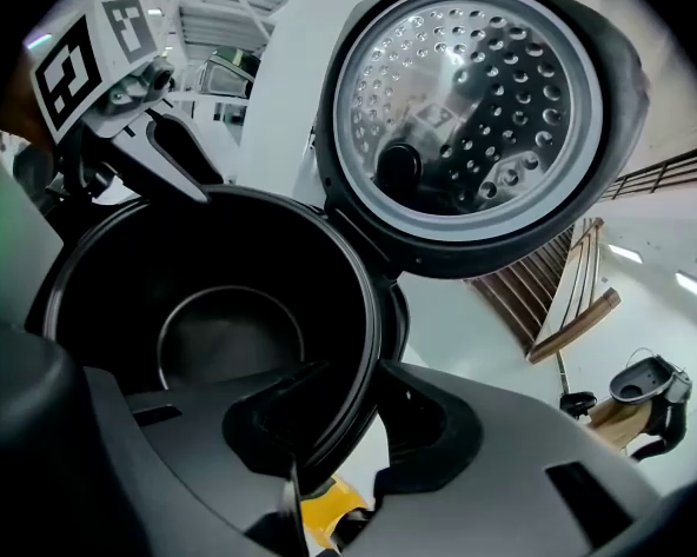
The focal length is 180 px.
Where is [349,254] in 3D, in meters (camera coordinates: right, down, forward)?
(0.000, -0.018, 0.134)

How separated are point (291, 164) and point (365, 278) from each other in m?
0.882

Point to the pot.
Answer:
(201, 283)

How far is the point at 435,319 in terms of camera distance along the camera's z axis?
1401mm

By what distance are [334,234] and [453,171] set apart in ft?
0.345

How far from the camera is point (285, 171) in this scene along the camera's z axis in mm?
764

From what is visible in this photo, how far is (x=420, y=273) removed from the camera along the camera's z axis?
14.4cm

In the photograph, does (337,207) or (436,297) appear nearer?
(337,207)

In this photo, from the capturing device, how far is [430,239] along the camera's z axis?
0.441 ft

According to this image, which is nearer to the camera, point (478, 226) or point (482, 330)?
point (478, 226)

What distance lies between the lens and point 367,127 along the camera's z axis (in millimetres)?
142

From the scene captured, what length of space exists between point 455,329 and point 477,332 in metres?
0.320

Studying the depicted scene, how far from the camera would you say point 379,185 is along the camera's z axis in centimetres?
15.9

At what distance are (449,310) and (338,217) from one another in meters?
1.677

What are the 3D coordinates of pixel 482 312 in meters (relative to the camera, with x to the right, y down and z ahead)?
(1.482, 0.388, 1.678)

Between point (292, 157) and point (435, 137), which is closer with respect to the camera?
point (435, 137)

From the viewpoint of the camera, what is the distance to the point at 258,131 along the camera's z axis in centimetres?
55.3

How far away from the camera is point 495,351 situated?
54.36 inches
